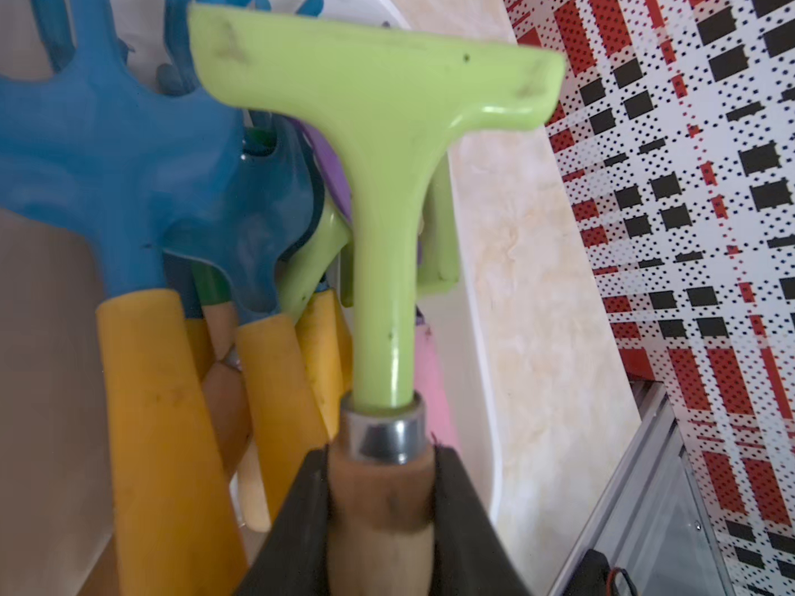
- fingertips to the wooden handle at (176, 524): 4.5cm
